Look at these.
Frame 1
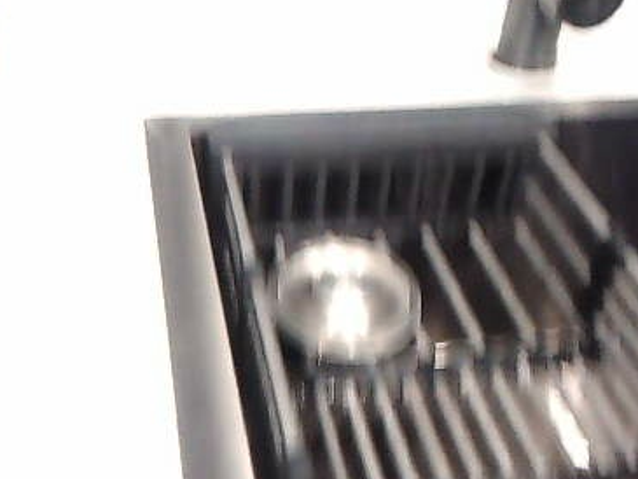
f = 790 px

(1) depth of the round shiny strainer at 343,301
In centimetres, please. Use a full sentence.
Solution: The range from the camera to the round shiny strainer at 343,301 is 42.9 centimeters.
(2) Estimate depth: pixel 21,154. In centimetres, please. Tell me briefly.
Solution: The camera sees pixel 21,154 at a depth of 42.2 centimeters.
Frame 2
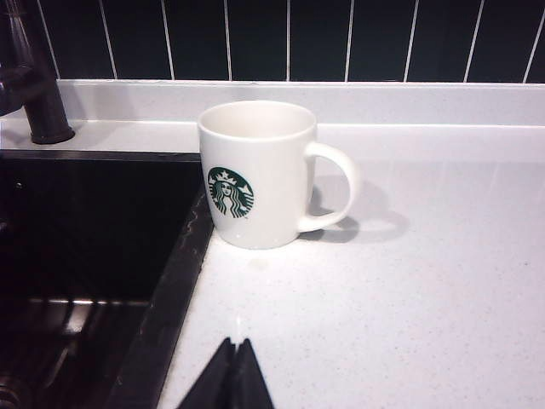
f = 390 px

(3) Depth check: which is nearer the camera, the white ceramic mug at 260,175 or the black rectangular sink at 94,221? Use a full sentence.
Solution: The white ceramic mug at 260,175 and the black rectangular sink at 94,221 differ in depth, and the closer of them is the white ceramic mug.
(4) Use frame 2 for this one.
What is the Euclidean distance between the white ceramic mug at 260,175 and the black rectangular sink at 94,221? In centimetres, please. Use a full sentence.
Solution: The 3D distance between the white ceramic mug at 260,175 and the black rectangular sink at 94,221 comes to 29.5 centimeters.
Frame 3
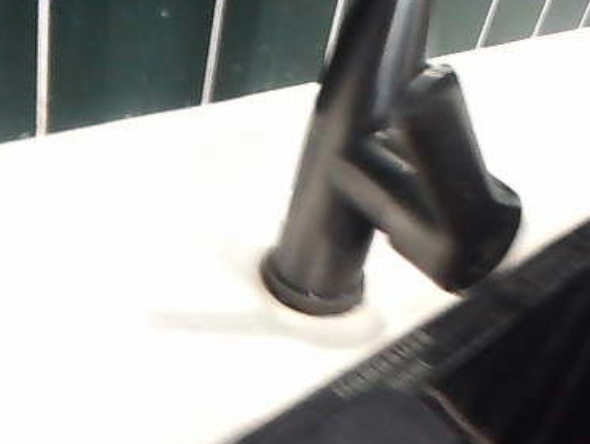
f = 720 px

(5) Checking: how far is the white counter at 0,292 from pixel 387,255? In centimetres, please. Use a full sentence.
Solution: The distance separating the white counter at 0,292 and pixel 387,255 is roughly 17.8 centimeters.
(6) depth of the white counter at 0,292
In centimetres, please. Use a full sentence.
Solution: The camera is separated from the white counter at 0,292 by 28.4 centimeters.
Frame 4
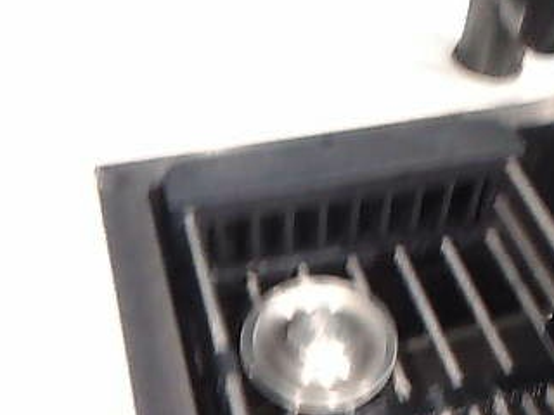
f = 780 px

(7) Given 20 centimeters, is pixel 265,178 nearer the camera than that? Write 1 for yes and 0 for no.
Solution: 0
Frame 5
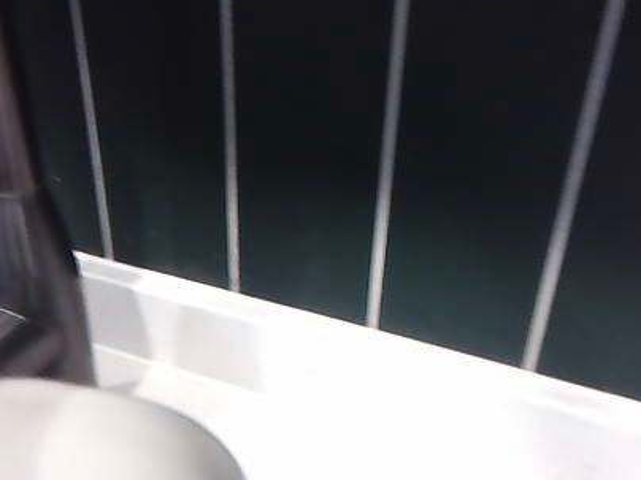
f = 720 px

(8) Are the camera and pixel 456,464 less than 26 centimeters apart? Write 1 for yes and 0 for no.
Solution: 0
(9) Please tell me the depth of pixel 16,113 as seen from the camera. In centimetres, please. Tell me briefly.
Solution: The z-distance from the camera to pixel 16,113 is 28.1 centimeters.
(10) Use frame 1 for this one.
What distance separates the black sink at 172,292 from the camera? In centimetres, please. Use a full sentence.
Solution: Judging by eye, the black sink at 172,292 is 34.4 centimeters from the camera.
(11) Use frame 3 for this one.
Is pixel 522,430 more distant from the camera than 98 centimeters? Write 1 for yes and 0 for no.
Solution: 0
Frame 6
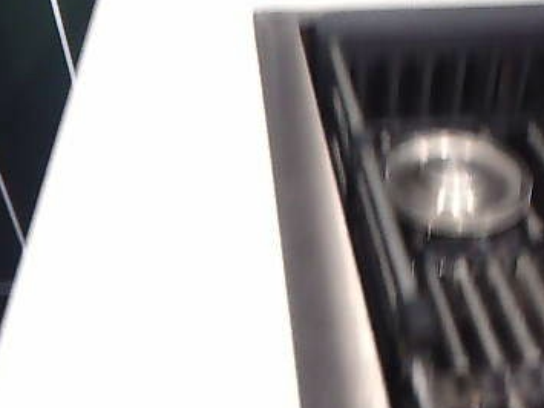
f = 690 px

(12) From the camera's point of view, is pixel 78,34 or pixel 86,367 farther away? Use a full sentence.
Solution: Comparing pixel 86,367 with pixel 78,34, the object at greater depth is pixel 78,34.
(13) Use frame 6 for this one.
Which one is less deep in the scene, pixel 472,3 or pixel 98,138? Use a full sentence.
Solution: Between pixel 472,3 and pixel 98,138, the one more in the foreground is pixel 98,138.
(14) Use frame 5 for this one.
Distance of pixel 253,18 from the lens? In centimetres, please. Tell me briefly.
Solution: Along the camera's viewing axis, pixel 253,18 is 31.3 centimeters out.
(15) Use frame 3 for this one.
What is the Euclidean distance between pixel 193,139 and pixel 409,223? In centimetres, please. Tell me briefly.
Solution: The distance of pixel 193,139 from pixel 409,223 is about 11.3 centimeters.
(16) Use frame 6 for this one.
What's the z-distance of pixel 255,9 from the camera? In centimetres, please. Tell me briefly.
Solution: The photo places pixel 255,9 at a depth of 41.2 centimeters.
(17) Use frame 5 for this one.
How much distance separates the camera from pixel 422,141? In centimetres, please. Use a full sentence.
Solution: Relative to the camera, pixel 422,141 sits at a depth of 31.2 centimeters.
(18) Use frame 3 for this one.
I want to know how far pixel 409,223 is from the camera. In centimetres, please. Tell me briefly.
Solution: Looking through the camera, pixel 409,223 is about 24.9 centimeters away.
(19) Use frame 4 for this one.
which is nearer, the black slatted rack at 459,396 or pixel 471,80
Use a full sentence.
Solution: Of the black slatted rack at 459,396 and pixel 471,80, the lower depth value goes to the black slatted rack at 459,396.
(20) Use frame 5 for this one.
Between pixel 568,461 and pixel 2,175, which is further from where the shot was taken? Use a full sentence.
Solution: Of pixel 2,175 and pixel 568,461, the one sitting further away is pixel 568,461.
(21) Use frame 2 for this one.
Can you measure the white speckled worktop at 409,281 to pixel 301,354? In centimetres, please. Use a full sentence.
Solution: The segment joining the white speckled worktop at 409,281 and pixel 301,354 has a length of 9.6 centimeters.
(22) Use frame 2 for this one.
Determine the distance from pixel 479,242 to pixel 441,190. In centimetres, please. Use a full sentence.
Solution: The actual distance between pixel 479,242 and pixel 441,190 is close to 8.4 centimeters.
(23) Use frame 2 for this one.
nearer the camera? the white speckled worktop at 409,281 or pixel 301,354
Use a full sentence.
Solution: Of the white speckled worktop at 409,281 and pixel 301,354, the one in front from the camera's view is pixel 301,354.
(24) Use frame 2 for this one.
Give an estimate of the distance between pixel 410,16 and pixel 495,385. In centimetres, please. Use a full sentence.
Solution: The direct distance between pixel 410,16 and pixel 495,385 works out to 43.0 centimeters.
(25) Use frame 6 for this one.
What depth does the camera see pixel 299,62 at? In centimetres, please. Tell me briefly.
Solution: Pixel 299,62 is at a depth of 35.5 centimeters.
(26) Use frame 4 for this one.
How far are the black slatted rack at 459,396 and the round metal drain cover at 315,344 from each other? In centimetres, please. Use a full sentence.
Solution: Going straight from the black slatted rack at 459,396 to the round metal drain cover at 315,344 covers 8.4 centimeters.
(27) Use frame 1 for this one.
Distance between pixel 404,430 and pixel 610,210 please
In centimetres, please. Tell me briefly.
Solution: Pixel 404,430 and pixel 610,210 sit about 26.3 centimeters from each other.
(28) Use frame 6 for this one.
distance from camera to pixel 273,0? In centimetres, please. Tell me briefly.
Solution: Pixel 273,0 appears at a camera distance of 43.0 centimeters.
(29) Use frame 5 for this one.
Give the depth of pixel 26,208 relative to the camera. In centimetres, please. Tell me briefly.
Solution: The distance between the lens and pixel 26,208 is 30.2 centimeters.
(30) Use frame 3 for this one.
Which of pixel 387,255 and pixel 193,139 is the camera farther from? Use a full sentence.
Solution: Given pixel 387,255 and pixel 193,139, the farther one from the lens is pixel 387,255.
